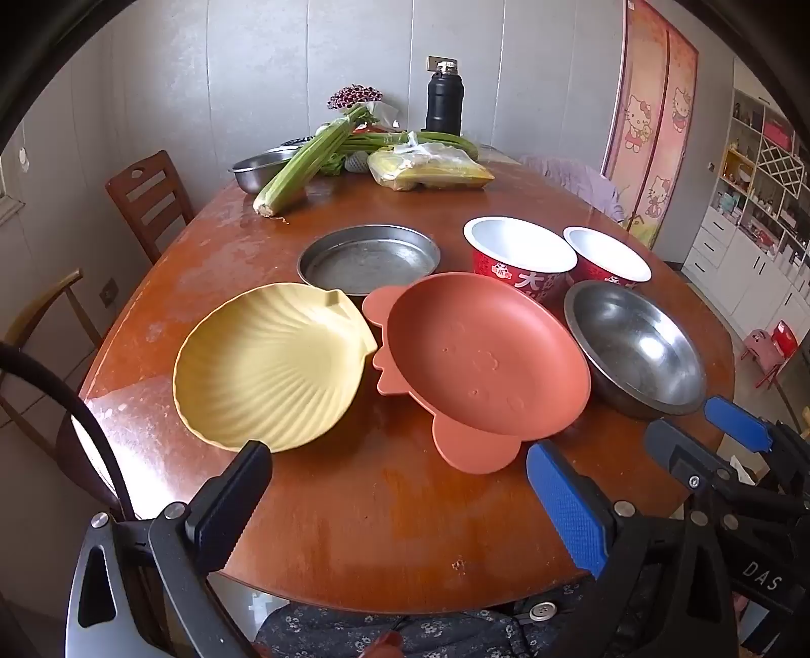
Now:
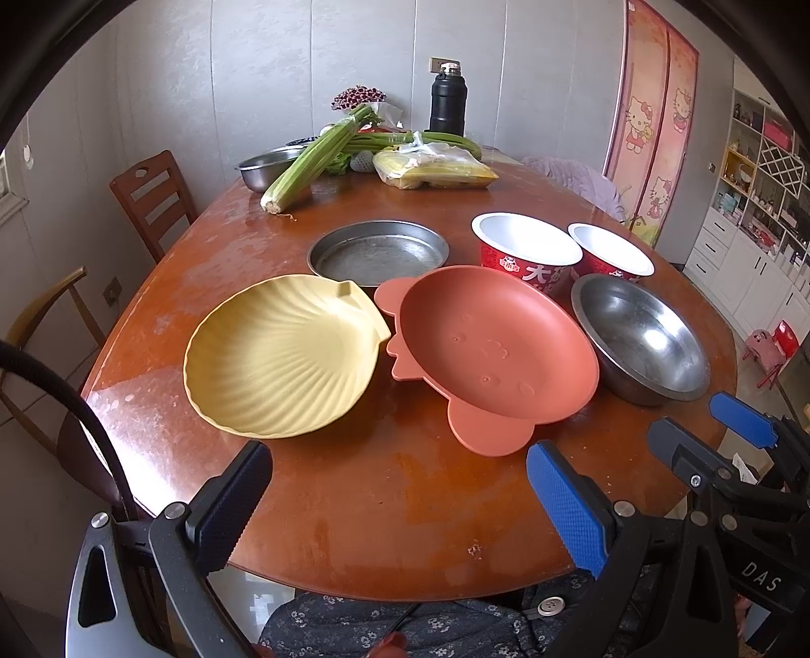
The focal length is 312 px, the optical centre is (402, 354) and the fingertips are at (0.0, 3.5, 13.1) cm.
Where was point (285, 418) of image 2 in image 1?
[271, 432]
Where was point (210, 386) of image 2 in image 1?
[199, 398]
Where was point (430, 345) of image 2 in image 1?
[418, 357]
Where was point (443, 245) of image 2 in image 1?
[435, 251]
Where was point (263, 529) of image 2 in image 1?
[253, 541]
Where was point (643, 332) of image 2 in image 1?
[639, 339]
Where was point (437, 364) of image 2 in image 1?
[424, 377]
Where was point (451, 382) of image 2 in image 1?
[437, 397]
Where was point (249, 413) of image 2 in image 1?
[236, 426]
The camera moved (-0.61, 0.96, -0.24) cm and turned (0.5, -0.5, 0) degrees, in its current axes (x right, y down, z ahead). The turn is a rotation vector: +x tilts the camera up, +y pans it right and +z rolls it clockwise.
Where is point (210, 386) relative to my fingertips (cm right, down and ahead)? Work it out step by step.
Same point in image 1: (199, 398)
Lens distortion: too large to triangulate
Depth: about 18.0 cm
Right of the camera: about -12.8 cm
Down from the camera: about 2.2 cm
Offset = (right, down, depth) - fingertips = (-12.8, 2.2, 18.0) - (0.0, 3.5, 13.1) = (-12.8, -1.3, 4.9) cm
Between the fingers? no
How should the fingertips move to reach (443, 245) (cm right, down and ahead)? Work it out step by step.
Same point in image 1: (435, 251)
Lens distortion: small
Without the rotation = (435, 251) rotated by (-0.5, 0.5, 0) degrees = (438, 254)
Disparity in y = 254 - 245 = 9 px, too small to triangulate
Depth: about 29.1 cm
Right of the camera: about 4.1 cm
Down from the camera: about -10.6 cm
Offset = (right, down, depth) - fingertips = (4.1, -10.6, 29.1) - (0.0, 3.5, 13.1) = (4.1, -14.1, 16.0) cm
Between the fingers? no
